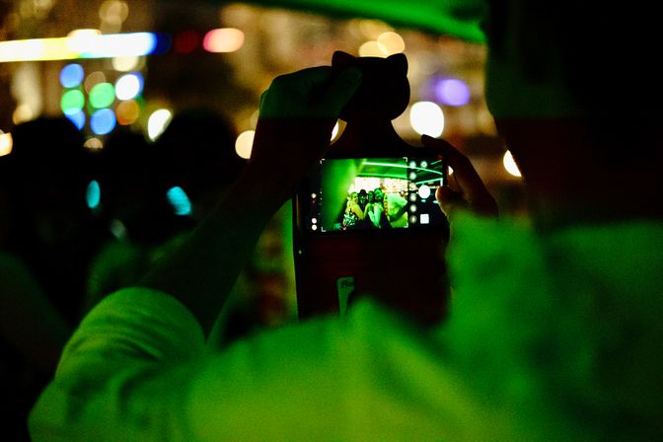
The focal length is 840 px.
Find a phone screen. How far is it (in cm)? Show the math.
Position in the image: (373, 194)
Edges: (300, 204), (446, 183)
Size in pixels = sqrt((446 - 300)^2 + (204 - 183)^2) = 148 px
True size: about 14.0 cm
Depth = focal length * true size / size in pixels = 840 * 14.0 / 148 = 79.5 cm
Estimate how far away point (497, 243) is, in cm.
48.2
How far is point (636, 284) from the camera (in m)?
0.458
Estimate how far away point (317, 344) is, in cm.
47.4
